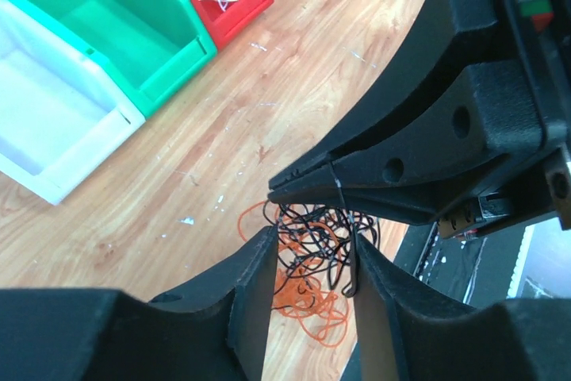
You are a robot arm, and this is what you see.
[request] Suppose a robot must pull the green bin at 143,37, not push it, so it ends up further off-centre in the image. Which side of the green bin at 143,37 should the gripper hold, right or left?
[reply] left
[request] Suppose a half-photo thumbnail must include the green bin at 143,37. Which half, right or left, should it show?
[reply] left
